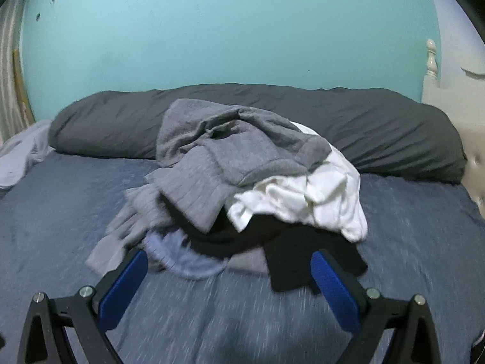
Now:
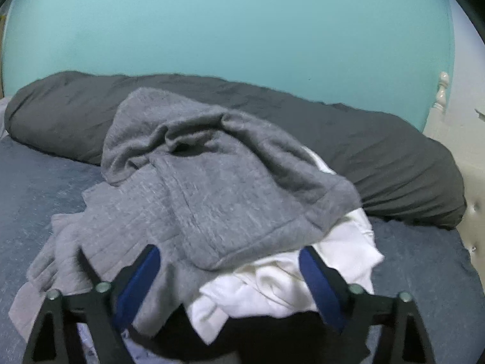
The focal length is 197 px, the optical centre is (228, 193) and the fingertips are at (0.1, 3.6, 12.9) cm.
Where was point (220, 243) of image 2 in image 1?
[243, 169]
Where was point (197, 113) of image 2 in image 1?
[223, 111]
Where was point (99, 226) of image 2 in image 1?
[173, 178]
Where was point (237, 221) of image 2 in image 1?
[251, 160]
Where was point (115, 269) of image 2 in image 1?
[187, 196]
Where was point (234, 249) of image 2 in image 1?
[250, 171]
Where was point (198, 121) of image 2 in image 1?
[224, 115]
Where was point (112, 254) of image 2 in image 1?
[185, 188]
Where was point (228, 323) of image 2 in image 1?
[253, 220]
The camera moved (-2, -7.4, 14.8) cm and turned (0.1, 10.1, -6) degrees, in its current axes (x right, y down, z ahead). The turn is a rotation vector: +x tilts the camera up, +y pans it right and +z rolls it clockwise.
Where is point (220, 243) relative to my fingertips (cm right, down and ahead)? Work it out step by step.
Match in image 1: (243, 169)
Lens distortion: small
With the camera's turn undone = (243, 169) rotated by (-0.1, -10.1, 6) degrees = (211, 169)
Shift in y = 169 - 243 = -74 px
Pixels from centre = 169 - 193 = -24 px
Depth = (focal length * move down - pixels from centre * move ahead) / shift = (197 * (-7.4) - (-24) * 14.8) / (-74) = (-1457.8 - (-355.2)) / (-74) = -1102.6 / (-74) = 14.9 cm
Right of the camera = (x - centre x) * depth / focal length = (220 - 228) * 14.9 / 197 = -0.6 cm
Down from the camera = (y - centre y) * depth / focal length = (243 - 193) * 14.9 / 197 = 3.8 cm
From the fingertips = (right, down, depth) - fingertips = (-0.6, 3.8, 14.9) - (0.1, 3.6, 12.9) = (-0.7, 0.2, 2.0) cm
Would closing now pinch that exact spot? no
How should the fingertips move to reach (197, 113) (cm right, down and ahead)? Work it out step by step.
Match in image 1: (223, 111)
Lens distortion: small
With the camera's turn undone = (223, 111) rotated by (-0.1, -10.1, 6) degrees = (197, 108)
Shift in y = 108 - 113 = -5 px, too small to triangulate
Depth by eye: about 23.7 cm
Right of the camera: about -4.1 cm
Down from the camera: about -10.4 cm
From the fingertips = (right, down, depth) - fingertips = (-4.1, -10.4, 23.7) - (0.1, 3.6, 12.9) = (-4.2, -14.0, 10.8) cm
Would closing now pinch that exact spot? no
